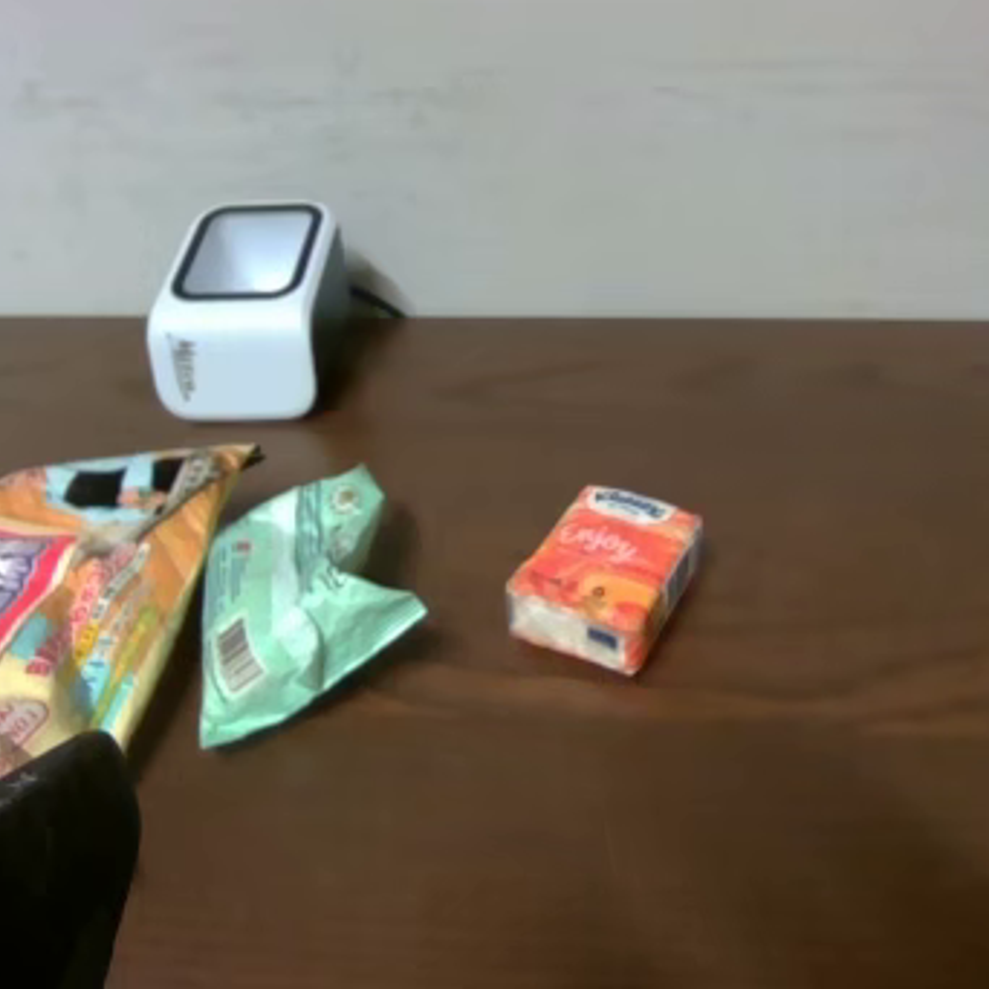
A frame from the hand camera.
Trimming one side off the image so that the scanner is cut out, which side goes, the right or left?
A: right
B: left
B
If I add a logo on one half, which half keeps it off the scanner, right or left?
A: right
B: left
A
